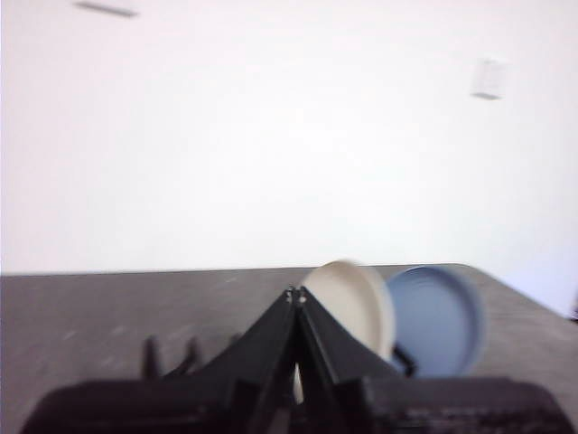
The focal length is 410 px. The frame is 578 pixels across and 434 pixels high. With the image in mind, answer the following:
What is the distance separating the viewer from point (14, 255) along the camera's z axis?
2.314 ft

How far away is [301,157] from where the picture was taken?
2.859 feet

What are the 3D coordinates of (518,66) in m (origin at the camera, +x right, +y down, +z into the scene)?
(0.546, -0.371, 1.009)

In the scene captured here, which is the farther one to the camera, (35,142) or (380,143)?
(380,143)

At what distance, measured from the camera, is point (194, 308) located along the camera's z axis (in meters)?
0.716

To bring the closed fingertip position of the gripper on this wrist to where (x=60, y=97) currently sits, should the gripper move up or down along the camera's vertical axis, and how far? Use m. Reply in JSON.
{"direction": "up", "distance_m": 0.221}

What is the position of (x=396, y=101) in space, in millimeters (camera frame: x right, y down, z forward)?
(224, -259, 917)

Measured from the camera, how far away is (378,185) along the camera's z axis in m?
0.977

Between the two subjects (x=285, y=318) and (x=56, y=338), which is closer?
(x=285, y=318)

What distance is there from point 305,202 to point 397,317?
35.8 cm

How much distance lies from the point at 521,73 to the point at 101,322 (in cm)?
107.2

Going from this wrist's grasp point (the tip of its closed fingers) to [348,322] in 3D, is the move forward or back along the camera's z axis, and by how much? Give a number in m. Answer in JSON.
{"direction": "forward", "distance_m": 0.414}

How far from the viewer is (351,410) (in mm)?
60

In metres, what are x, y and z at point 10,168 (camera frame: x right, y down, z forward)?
(-0.460, -0.079, 0.664)

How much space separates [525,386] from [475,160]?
1.107m

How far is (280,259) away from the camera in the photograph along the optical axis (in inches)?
37.02

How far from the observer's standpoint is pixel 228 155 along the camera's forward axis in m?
0.806

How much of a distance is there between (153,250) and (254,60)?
41.5 centimetres

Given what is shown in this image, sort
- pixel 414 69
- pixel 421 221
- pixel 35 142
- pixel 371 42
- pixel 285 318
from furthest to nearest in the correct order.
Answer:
1. pixel 421 221
2. pixel 414 69
3. pixel 371 42
4. pixel 35 142
5. pixel 285 318

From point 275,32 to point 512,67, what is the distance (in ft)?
2.004

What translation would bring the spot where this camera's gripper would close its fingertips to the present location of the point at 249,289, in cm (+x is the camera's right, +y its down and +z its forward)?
(-9.1, 11.7, 68.4)

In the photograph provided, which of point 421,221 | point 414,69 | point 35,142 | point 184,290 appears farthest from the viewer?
point 421,221

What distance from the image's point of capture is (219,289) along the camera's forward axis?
2.606ft

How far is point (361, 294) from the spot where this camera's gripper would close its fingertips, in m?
0.419

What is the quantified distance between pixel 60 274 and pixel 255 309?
0.355 metres

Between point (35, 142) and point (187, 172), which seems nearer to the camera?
point (35, 142)

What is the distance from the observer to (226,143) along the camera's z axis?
79.6cm
